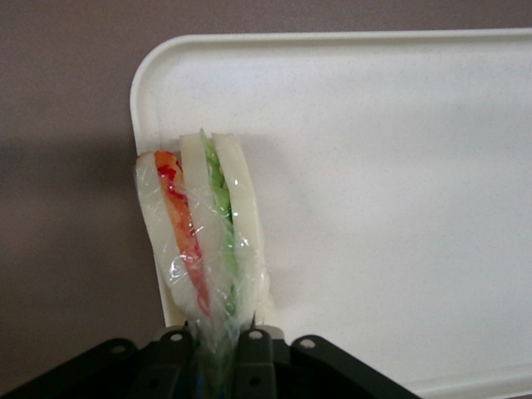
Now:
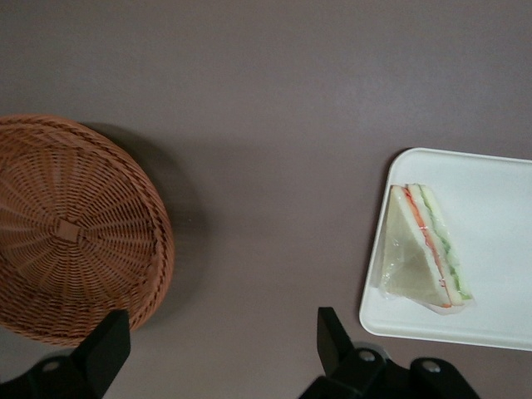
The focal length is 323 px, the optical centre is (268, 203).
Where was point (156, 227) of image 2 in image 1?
out of view
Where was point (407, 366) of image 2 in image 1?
on the gripper
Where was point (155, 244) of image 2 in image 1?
out of view
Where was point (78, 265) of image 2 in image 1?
out of view
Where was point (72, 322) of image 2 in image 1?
out of view
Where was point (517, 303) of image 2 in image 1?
[470, 323]
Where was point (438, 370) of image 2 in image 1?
on the gripper
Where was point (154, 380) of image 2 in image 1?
out of view
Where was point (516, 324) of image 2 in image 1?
[475, 357]
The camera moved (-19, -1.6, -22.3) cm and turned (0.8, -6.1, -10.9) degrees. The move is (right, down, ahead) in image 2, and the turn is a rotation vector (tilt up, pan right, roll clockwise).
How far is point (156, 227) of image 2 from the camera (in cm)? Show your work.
In image 1: out of view, so can't triangulate
Depth by eye ≈ 36.6 cm
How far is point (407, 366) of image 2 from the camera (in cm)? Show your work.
In image 1: it moves with the camera, so can't triangulate
Depth by eye ≈ 48.4 cm
